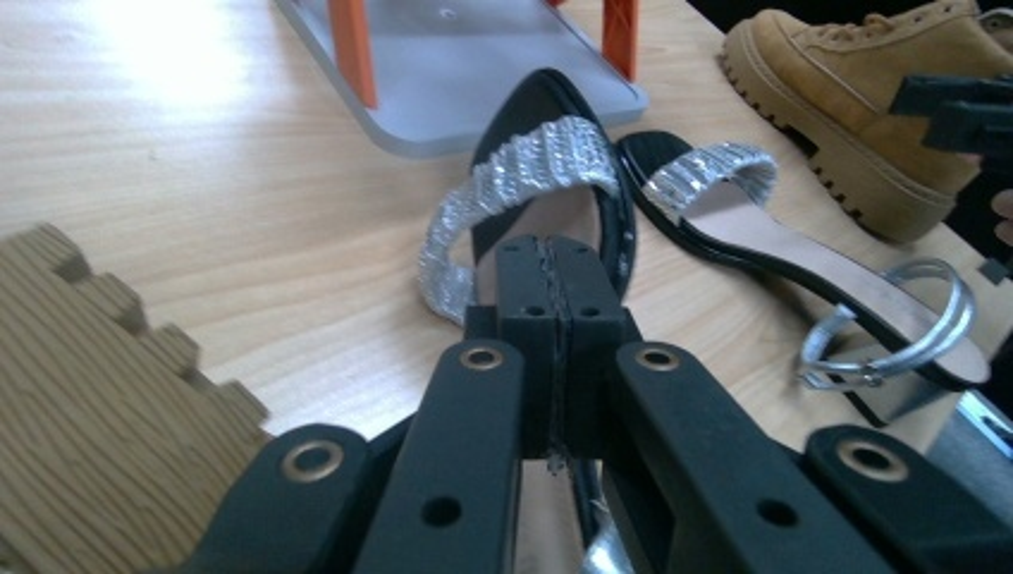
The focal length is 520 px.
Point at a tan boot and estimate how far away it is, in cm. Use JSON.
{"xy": [818, 75], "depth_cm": 46.1}
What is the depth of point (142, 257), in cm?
20.4
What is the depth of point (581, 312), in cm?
8.7
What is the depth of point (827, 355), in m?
0.31
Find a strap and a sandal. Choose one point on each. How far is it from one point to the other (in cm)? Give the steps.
Strap: pixel (557, 159), depth ≈ 18.0 cm
Sandal: pixel (543, 190), depth ≈ 17.9 cm
Difference in the image plane ≈ 1.2 cm
Depth difference = 18.0 - 17.9 = 0.1 cm
Total distance = sqrt(difference in the image plane^2 + depth difference^2) = sqrt(1.2^2 + 0.1^2) = 1.2 cm
